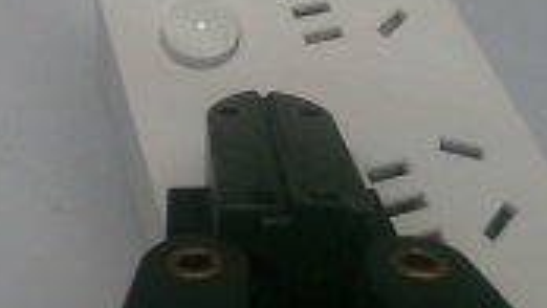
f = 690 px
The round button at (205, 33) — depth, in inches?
4.8 in
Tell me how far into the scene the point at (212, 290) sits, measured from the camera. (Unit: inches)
2.7 in
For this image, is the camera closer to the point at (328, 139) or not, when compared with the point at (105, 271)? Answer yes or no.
yes
